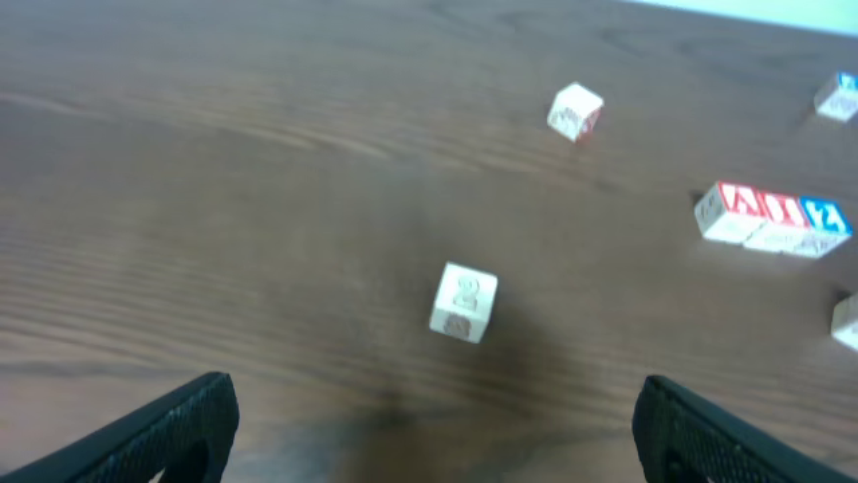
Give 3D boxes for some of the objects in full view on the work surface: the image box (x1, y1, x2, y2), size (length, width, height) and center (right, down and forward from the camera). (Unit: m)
- white letter cube: [429, 263, 497, 343]; [0.031, 0.030, 0.032]; [0.019, 0.038, 0.249] m

